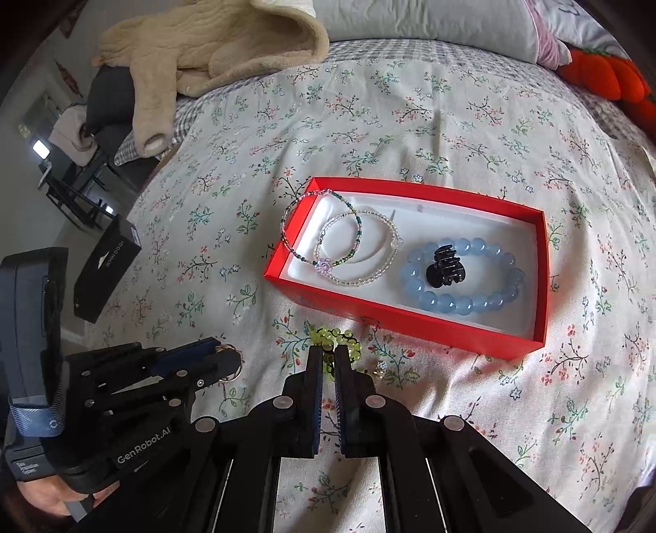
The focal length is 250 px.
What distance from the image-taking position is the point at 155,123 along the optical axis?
19.55 inches

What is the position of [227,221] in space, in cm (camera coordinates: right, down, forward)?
(-11.9, -8.0, 27.2)

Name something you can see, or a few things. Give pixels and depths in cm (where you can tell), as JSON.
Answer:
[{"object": "red box", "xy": [471, 335], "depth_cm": 11.9}, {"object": "yellow-green bead bracelet", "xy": [332, 335]}, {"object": "beige plush blanket", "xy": [197, 53]}, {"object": "blue bead bracelet", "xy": [458, 303]}, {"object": "black hair clip", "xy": [444, 270], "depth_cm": 13.5}, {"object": "small silver charm", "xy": [379, 367], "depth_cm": 17.3}]

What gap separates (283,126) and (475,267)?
0.356 m

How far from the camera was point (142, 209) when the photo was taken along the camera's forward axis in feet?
1.218

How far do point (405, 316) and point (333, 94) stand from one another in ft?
1.268

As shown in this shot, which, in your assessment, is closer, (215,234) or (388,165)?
(388,165)

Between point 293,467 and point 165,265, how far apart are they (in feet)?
0.898

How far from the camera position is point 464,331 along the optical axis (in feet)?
0.377

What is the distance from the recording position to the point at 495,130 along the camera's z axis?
0.235 metres

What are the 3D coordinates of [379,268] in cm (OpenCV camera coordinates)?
(3.3, -1.3, 16.4)

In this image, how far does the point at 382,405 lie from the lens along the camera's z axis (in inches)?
2.97

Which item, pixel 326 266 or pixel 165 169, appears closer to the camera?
pixel 326 266

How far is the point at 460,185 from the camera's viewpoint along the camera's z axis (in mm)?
202

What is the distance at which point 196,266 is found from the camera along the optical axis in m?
0.254

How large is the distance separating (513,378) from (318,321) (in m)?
0.157

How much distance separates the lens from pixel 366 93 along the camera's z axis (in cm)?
30.2

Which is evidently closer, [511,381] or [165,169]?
[511,381]
